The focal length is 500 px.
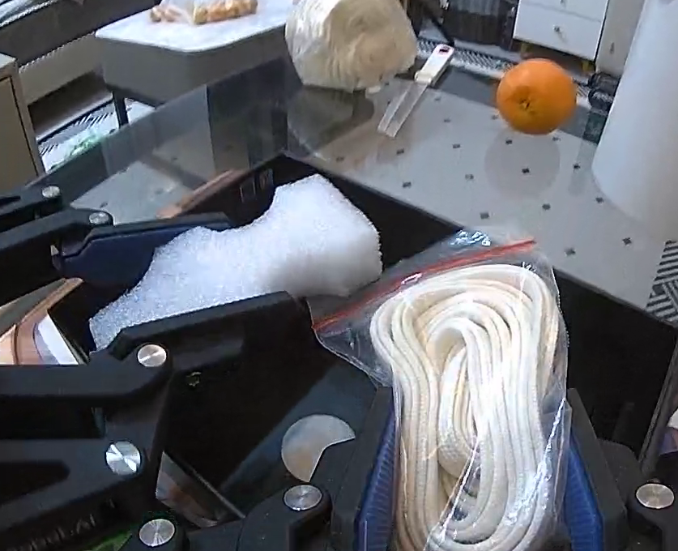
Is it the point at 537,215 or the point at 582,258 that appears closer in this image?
the point at 582,258

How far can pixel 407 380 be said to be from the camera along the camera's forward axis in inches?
4.71

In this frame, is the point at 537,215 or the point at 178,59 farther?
the point at 178,59

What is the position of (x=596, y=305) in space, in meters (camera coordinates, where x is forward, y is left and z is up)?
(0.141, -0.080, -0.009)

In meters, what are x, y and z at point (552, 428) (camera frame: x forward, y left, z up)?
(0.097, -0.045, -0.034)

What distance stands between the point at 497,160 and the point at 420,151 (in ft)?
0.189

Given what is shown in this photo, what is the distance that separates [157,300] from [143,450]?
0.058m

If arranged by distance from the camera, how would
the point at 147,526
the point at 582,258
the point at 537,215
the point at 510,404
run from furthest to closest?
the point at 537,215
the point at 582,258
the point at 510,404
the point at 147,526

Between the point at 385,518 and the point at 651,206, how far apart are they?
0.292 meters

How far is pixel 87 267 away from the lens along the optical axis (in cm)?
14.0

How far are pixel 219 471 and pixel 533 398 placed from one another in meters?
0.128

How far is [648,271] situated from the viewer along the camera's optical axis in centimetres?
25.4

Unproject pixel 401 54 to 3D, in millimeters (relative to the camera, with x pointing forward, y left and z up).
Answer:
(450, -51, 215)

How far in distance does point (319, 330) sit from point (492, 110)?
0.335 meters

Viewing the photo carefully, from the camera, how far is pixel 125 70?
1.092 meters

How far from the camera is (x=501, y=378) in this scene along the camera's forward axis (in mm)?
110

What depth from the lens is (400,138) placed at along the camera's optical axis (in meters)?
0.373

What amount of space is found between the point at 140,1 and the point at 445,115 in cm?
176.0

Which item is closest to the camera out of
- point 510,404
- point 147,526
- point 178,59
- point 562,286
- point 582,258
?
point 147,526

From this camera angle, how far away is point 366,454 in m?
0.094

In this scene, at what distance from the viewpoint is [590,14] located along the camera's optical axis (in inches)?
58.16

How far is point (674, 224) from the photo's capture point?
27.3 centimetres

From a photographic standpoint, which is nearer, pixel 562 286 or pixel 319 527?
pixel 319 527
